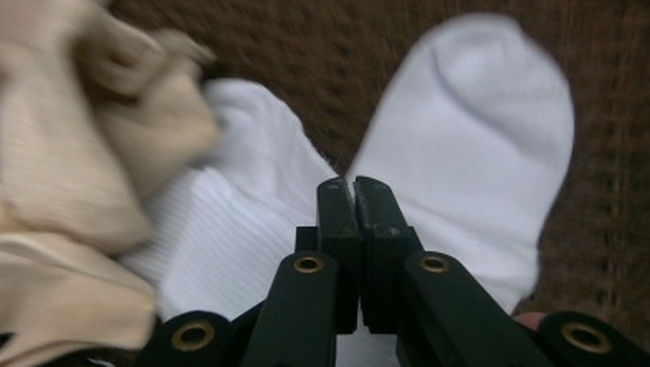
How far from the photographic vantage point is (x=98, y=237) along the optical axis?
0.472 ft

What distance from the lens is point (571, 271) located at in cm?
14.8

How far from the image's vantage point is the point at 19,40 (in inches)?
6.99

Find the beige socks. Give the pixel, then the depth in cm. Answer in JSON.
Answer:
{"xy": [63, 156], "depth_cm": 13.8}

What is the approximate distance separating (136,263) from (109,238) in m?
0.02

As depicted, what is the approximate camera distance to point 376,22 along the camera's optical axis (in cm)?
18.2

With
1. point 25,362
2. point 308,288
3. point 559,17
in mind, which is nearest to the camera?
point 308,288

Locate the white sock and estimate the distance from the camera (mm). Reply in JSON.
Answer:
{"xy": [477, 114], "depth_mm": 164}

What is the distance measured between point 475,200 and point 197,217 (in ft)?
0.40

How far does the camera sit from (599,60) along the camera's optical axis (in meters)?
0.16

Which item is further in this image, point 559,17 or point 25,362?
point 559,17

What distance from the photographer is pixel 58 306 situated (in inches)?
6.23

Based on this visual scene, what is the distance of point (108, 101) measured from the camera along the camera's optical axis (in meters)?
0.15

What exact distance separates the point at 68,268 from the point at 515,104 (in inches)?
8.21

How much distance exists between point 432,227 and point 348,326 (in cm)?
8.2

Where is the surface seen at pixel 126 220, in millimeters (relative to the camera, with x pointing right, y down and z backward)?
(-81, 15, -145)

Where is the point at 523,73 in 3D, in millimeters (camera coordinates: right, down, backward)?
(91, -50, -165)

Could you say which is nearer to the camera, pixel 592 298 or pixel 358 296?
pixel 358 296

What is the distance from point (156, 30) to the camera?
0.655 ft
